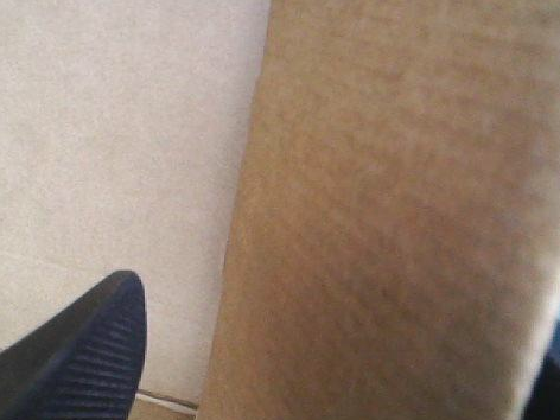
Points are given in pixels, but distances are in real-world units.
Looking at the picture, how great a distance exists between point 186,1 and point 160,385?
0.420 ft

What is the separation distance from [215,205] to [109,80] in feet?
0.171

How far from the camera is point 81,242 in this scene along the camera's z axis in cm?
20.2

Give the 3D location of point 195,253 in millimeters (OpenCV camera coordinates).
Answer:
(-28, 14, 195)

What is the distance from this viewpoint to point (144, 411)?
8.24 inches

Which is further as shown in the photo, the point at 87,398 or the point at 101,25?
the point at 101,25

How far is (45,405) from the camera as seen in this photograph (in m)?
0.082

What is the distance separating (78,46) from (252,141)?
0.210 feet

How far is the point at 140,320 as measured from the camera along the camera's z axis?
0.121m

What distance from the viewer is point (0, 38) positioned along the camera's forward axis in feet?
0.620

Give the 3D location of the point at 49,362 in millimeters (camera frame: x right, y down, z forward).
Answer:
(-32, 21, 86)

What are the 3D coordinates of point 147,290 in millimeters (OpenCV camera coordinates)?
(-44, 27, 202)

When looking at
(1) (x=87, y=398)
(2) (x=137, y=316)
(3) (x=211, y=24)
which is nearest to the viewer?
(1) (x=87, y=398)

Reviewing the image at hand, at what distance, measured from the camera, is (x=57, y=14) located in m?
0.184

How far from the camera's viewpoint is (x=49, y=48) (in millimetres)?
187

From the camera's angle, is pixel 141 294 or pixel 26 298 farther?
pixel 26 298

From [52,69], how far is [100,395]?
123 mm

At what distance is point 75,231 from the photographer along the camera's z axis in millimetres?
201

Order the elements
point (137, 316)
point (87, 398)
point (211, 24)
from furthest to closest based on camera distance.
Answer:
point (211, 24), point (137, 316), point (87, 398)

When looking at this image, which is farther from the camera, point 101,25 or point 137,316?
point 101,25

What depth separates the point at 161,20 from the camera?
0.585 ft

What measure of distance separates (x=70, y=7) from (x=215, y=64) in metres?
0.049

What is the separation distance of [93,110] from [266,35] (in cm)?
6.2
